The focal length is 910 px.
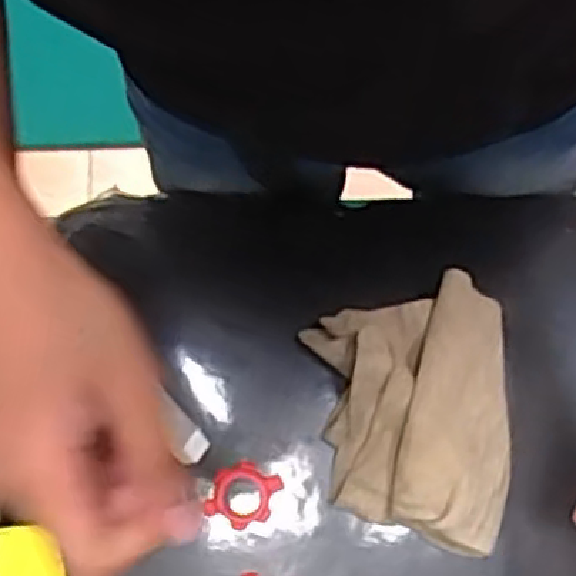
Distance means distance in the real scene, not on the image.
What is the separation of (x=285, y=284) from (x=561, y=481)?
0.23 meters

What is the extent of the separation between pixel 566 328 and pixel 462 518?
0.17 m

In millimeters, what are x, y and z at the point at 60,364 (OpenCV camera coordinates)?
(-73, 25, 293)

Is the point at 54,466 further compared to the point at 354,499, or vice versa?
the point at 354,499

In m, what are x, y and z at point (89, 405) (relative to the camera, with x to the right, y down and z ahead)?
(-0.064, 0.038, 0.292)

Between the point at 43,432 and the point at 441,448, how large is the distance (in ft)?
1.02

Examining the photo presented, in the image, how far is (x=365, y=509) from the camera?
0.56 metres

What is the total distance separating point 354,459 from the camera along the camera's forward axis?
0.57 metres

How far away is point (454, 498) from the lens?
0.54 metres

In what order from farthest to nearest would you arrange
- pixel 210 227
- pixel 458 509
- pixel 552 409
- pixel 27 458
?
pixel 210 227 → pixel 552 409 → pixel 458 509 → pixel 27 458

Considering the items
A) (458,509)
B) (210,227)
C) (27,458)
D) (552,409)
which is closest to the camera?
(27,458)

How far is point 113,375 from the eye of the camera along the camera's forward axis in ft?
0.97

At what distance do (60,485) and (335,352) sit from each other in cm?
31.1

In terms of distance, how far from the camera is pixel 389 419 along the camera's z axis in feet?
1.84

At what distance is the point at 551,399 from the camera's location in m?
0.63

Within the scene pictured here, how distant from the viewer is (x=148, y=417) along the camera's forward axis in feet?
0.98

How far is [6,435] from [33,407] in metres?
0.01

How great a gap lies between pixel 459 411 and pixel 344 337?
85mm

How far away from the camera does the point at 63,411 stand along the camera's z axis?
0.29 meters

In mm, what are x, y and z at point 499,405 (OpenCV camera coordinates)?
(133, 74, 573)

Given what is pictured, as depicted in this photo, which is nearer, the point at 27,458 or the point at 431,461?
the point at 27,458

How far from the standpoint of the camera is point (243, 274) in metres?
0.65

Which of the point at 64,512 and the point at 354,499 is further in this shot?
the point at 354,499
